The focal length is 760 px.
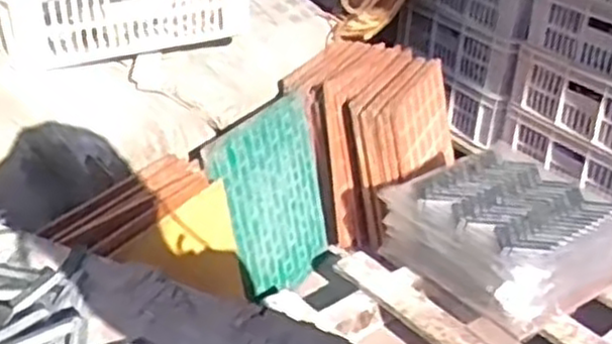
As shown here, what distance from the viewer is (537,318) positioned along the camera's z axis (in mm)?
1184

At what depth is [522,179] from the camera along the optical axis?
1.331 meters

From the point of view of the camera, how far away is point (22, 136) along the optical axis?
1.002m

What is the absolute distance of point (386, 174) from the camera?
137.4 centimetres

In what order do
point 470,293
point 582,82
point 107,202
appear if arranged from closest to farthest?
point 107,202 → point 470,293 → point 582,82

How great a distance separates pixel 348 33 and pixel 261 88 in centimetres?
30.6

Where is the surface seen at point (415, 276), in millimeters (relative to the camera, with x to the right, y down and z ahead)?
(186, 178, 1283)

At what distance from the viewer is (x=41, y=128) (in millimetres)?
1024

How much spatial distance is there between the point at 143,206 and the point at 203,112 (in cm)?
28.8

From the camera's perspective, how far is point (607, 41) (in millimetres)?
1476

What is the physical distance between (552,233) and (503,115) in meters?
0.604

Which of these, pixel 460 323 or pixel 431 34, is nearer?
pixel 460 323

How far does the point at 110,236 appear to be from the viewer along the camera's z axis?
0.958m

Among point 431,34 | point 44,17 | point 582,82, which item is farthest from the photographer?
point 431,34

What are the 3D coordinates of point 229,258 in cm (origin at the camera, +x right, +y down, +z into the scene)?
(-11.0, 12.6, 111.9)

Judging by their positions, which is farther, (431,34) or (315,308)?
(431,34)

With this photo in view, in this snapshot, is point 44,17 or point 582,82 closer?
point 44,17

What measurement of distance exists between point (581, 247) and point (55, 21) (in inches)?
34.04

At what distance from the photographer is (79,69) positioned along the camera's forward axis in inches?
45.43

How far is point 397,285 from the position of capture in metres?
1.266

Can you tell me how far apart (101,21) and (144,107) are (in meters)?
0.139

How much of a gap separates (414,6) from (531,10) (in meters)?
0.298

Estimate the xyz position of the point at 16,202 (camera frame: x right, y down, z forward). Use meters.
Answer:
(-0.362, 0.038, 0.991)
